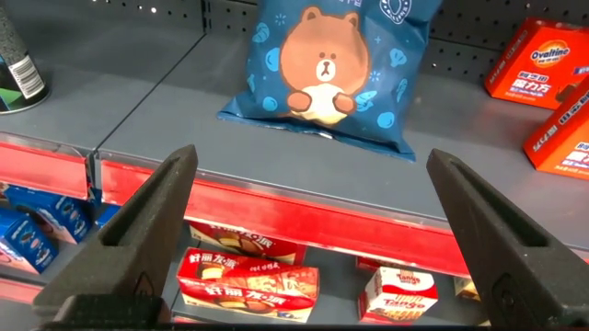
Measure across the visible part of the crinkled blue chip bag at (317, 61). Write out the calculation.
True size ≈ 17.1 cm
Opposite edges: (249, 50), (416, 78)
Size in pixels = sqrt((416 - 249)^2 + (78 - 50)^2) = 169 px
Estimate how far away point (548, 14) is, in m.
0.431
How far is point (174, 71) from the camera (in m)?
0.377
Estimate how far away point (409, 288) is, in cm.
52.3
